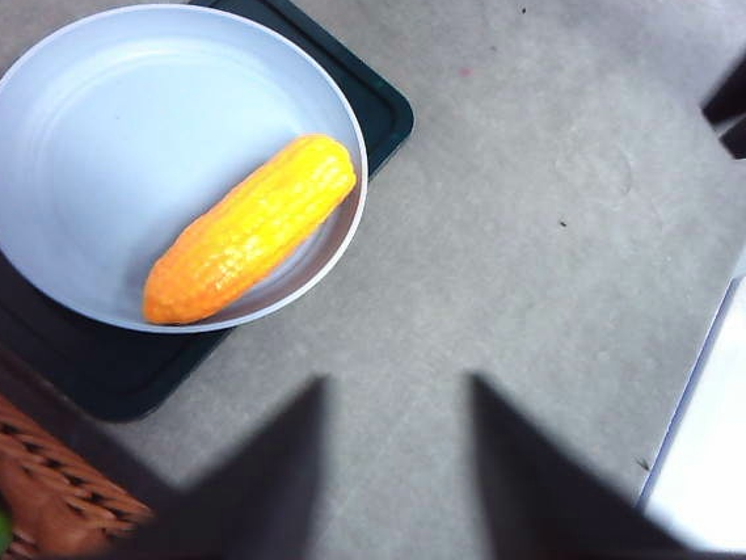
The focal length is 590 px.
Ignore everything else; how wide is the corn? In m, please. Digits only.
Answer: 0.046
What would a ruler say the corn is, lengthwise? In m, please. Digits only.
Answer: 0.137
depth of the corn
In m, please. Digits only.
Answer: 0.303
